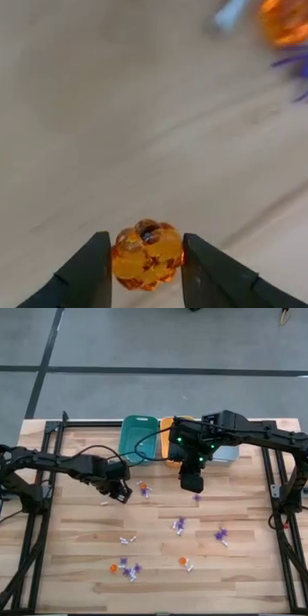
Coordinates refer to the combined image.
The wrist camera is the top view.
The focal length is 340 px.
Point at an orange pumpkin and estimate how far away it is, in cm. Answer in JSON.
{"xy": [146, 255], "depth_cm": 9.7}
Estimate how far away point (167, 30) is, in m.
0.13
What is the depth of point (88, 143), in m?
0.14
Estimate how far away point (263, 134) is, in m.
0.15
